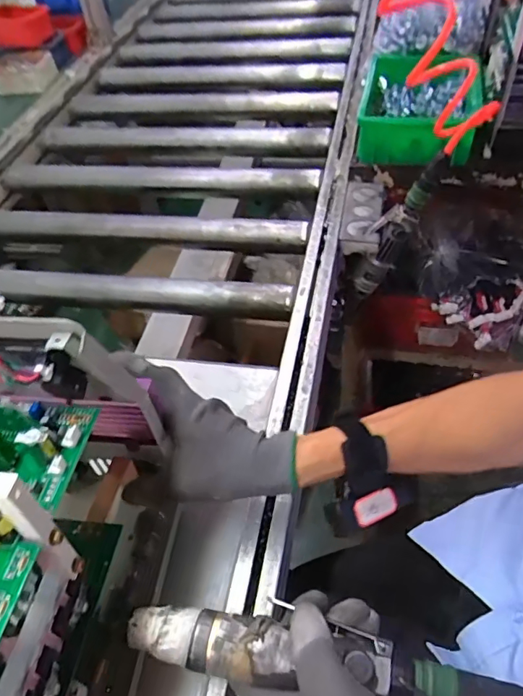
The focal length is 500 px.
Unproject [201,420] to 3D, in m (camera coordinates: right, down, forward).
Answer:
(-0.046, 0.058, 0.386)

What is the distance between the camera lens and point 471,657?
1.323 ft

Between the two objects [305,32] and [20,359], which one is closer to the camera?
[20,359]

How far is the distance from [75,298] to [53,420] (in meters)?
0.46

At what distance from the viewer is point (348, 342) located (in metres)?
1.11

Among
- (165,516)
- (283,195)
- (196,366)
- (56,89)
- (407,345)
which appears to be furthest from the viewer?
(56,89)

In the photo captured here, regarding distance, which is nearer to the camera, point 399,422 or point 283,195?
point 399,422

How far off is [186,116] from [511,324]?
836mm

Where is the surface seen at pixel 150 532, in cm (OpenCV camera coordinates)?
(-8.7, 14.6, 38.1)

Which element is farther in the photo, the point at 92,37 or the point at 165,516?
the point at 92,37

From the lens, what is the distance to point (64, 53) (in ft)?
4.61

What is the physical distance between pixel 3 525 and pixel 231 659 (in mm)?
167

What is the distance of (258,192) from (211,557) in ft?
2.26

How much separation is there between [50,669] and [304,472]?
0.21m

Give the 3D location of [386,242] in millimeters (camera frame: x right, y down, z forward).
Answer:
(182, -148, 756)

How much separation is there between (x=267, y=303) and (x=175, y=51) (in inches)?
43.50

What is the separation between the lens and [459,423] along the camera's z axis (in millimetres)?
397

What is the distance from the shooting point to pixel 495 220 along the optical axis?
1.14m

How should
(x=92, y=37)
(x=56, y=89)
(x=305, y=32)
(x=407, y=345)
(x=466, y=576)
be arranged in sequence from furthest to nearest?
(x=305, y=32) → (x=92, y=37) → (x=56, y=89) → (x=407, y=345) → (x=466, y=576)

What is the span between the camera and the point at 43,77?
3.993ft

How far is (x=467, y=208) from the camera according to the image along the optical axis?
1.12 metres

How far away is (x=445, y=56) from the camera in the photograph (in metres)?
0.94

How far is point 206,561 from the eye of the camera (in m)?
0.42
